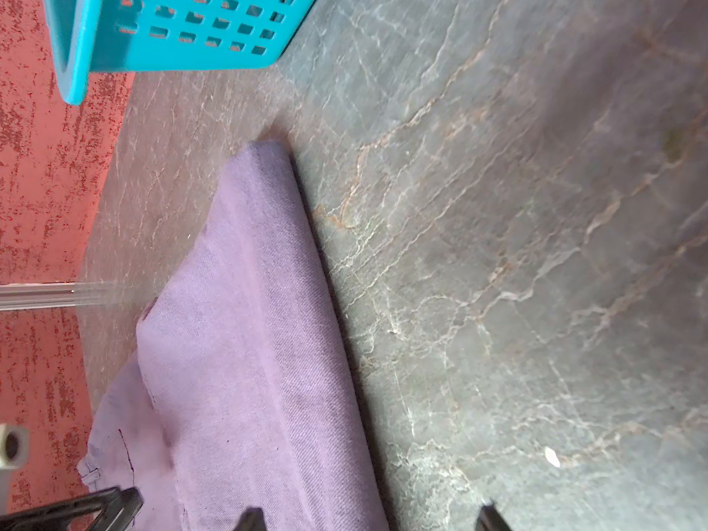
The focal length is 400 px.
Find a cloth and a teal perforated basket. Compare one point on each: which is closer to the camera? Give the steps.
Cloth: pixel (229, 425), depth ≈ 30.7 cm
Teal perforated basket: pixel (141, 13), depth ≈ 16.8 cm
Compare the depths: 16.8 < 30.7
Closer: teal perforated basket
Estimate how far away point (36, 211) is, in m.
0.63
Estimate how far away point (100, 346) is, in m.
0.67
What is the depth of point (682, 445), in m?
0.12
